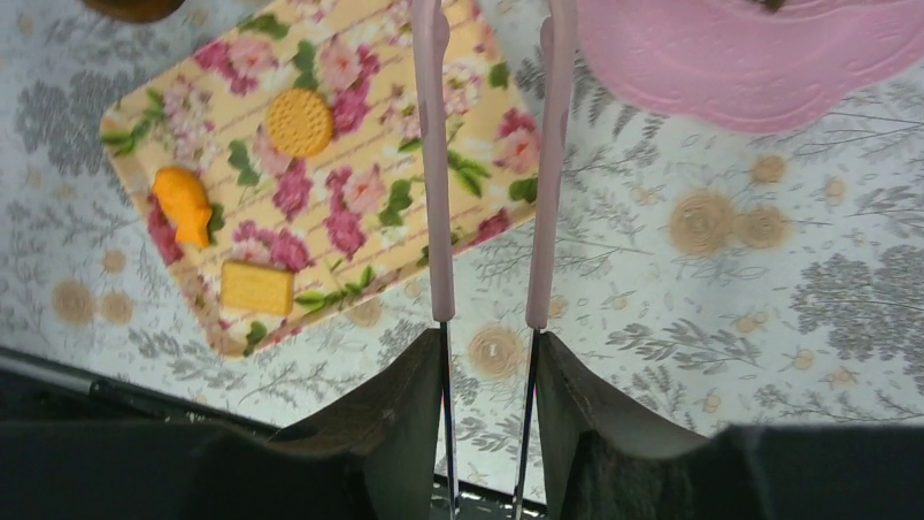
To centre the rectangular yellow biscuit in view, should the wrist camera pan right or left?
Left
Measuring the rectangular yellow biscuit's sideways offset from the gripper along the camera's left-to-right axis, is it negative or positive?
Negative
